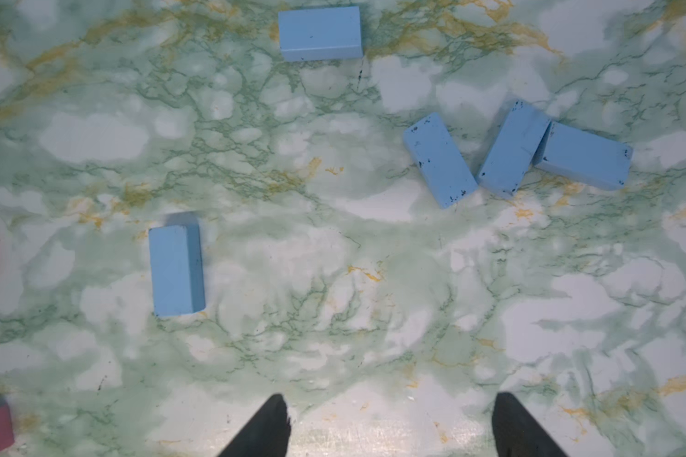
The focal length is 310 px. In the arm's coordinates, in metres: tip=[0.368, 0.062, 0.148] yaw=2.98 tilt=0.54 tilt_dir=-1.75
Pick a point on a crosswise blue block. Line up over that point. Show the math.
Crosswise blue block: pixel (579, 155)
Spot straight below the gripper: (383, 322)
Gap right in the image ≈ 0.139 m
Gap up in the image ≈ 0.114 m
Image right, in the arm's axes = (cos(yaw), sin(yaw)) = (cos(2.98), sin(2.98)) = (-0.987, 0.161)
Image up, in the arm's axes = (-sin(yaw), cos(yaw)) = (-0.161, -0.987)
Move = gap right × image right + gap up × image up = 0.139 × (-0.987, 0.161) + 0.114 × (-0.161, -0.987) = (-0.156, -0.090) m
New position = tip + move = (0.368, 0.062) + (-0.156, -0.090) = (0.212, -0.028) m
Length of the move = √((-0.156)² + (-0.090)²) = 0.180 m
Already lined up (within 0.02 m)? 0.180 ≥ 0.02, so no
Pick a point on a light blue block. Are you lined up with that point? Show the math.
Light blue block: pixel (177, 262)
Spot straight below the gripper: (383, 322)
Gap right in the image ≈ -0.146 m
Gap up in the image ≈ 0.041 m
Image right, in the arm's axes = (cos(yaw), sin(yaw)) = (cos(2.98), sin(2.98)) = (-0.987, 0.161)
Image up, in the arm's axes = (-sin(yaw), cos(yaw)) = (-0.161, -0.987)
Move = gap right × image right + gap up × image up = -0.146 × (-0.987, 0.161) + 0.041 × (-0.161, -0.987) = (0.138, -0.064) m
New position = tip + move = (0.368, 0.062) + (0.138, -0.064) = (0.506, -0.002) m
Length of the move = √(0.138² + (-0.064)²) = 0.152 m
Lined up (within 0.02 m)? 0.152 ≥ 0.02, so no
